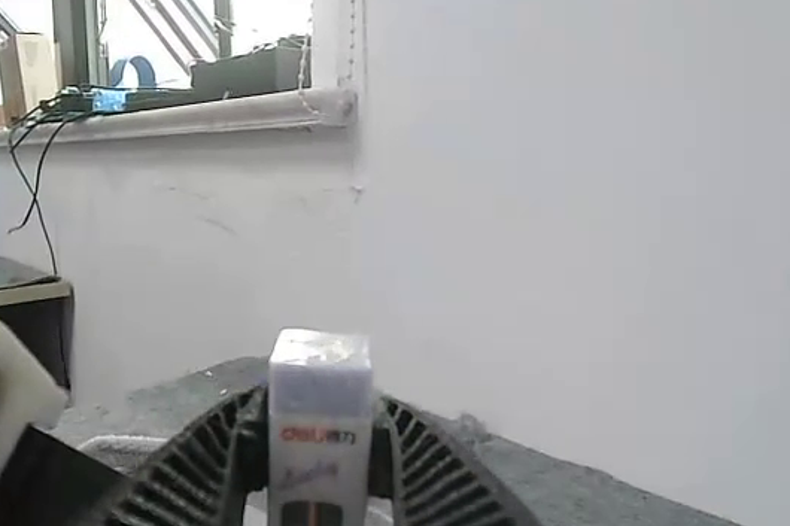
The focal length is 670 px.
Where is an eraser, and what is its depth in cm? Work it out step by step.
Location: (316, 461)
Opposite edges: (268, 475), (366, 477)
Size in the image = sqrt((366 - 268)^2 + (477 - 475)^2) = 98 px
Physical size ≈ 1.7 cm
Distance from the camera = focal length * physical size / size in the image = 670 * 1.7 / 98 = 11.6 cm
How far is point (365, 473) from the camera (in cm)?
11.6
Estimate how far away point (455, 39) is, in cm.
53.8
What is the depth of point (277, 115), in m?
0.654
